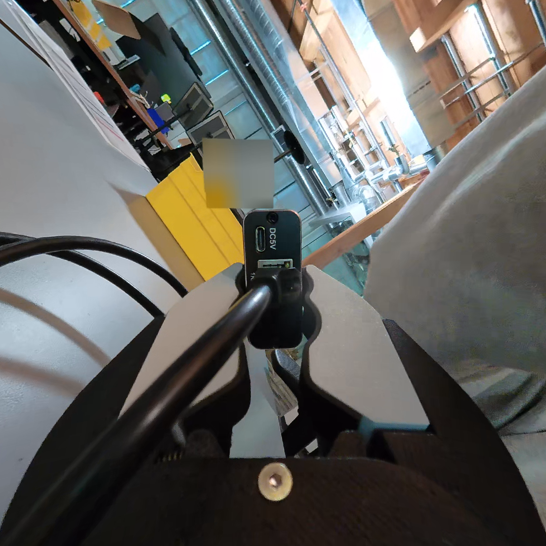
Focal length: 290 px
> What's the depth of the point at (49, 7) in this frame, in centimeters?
The depth is 182.6 cm.
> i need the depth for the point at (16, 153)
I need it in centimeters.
Somewhere near 20.3 cm.
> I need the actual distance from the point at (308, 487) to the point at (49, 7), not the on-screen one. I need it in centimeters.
274.1 cm or so.
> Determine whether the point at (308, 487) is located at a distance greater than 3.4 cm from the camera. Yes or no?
Yes
